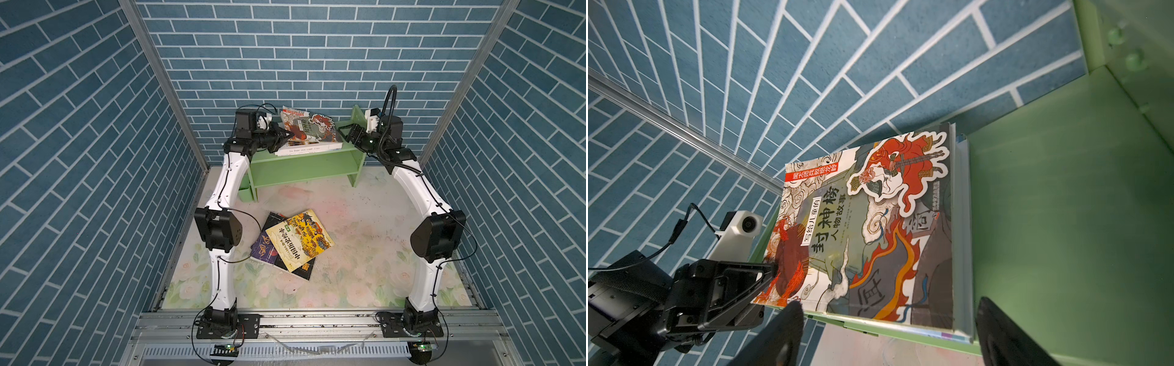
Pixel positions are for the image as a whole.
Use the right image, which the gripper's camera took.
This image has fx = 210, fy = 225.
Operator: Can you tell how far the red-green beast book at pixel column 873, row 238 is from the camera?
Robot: ~19.6 centimeters
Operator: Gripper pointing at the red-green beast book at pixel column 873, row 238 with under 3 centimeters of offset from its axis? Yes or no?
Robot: No
